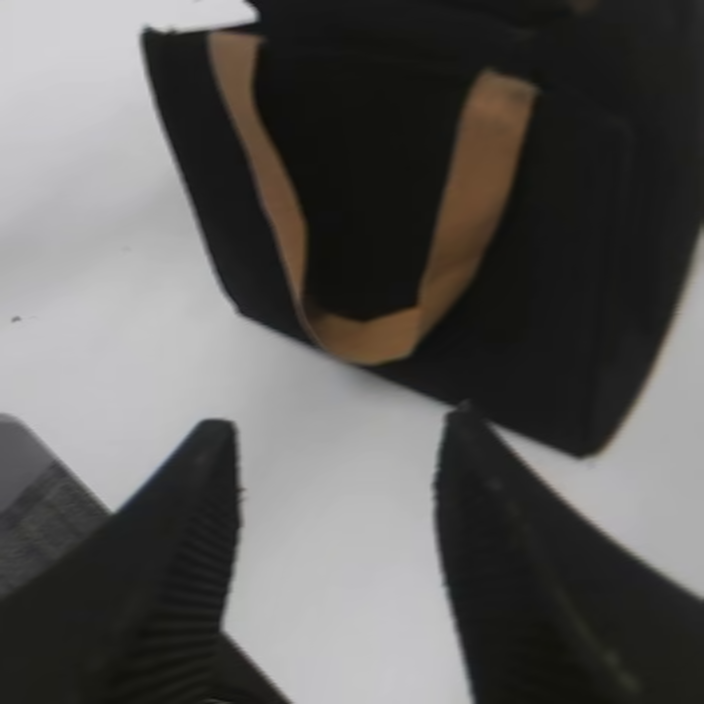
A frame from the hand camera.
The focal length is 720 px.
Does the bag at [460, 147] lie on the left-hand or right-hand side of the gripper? Relative to the end effector, the bag at [460, 147] falls on the right.
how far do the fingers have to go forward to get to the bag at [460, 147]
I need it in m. Only counting the approach direction, the bag at [460, 147] is forward of the fingertip plane by 0.188m.
